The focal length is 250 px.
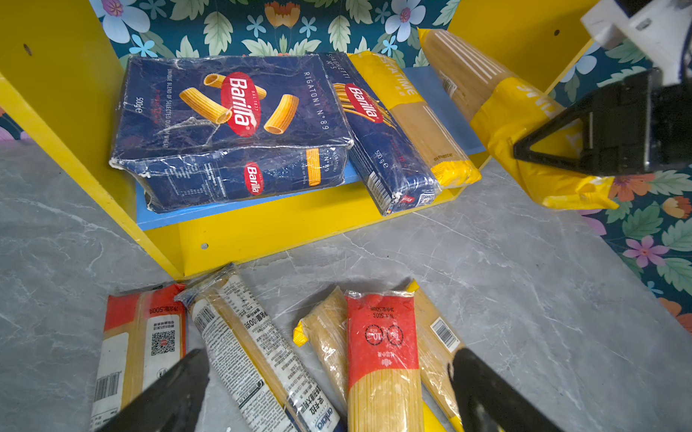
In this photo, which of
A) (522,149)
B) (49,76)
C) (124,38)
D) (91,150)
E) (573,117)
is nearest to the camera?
(49,76)

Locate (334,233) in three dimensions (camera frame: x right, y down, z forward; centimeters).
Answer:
(-2.2, 2.9, 42.0)

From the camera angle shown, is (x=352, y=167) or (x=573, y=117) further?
(x=352, y=167)

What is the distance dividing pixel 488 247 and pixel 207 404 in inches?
19.32

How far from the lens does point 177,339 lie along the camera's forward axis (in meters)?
0.290

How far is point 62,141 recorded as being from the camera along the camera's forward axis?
14.8 cm

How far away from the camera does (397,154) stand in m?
0.278

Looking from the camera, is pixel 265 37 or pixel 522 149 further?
pixel 265 37

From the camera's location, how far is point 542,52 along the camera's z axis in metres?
0.334

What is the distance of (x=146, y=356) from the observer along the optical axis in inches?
10.45

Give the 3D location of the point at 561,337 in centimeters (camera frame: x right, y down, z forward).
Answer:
(33.9, 18.0, 41.3)

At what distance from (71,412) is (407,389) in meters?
0.367

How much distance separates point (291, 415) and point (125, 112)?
32.1cm

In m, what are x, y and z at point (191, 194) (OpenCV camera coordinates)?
(-0.136, -0.017, 0.213)

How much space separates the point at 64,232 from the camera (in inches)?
13.46

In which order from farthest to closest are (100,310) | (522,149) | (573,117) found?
1. (100,310)
2. (522,149)
3. (573,117)

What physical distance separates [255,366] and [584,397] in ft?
1.502

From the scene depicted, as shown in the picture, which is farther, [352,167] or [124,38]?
[124,38]

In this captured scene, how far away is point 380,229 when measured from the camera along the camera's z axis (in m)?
0.454

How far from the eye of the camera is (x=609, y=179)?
8.98 inches

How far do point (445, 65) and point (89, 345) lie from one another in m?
0.555

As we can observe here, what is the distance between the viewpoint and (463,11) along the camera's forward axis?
0.414 metres

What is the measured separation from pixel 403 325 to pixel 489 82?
0.284 metres
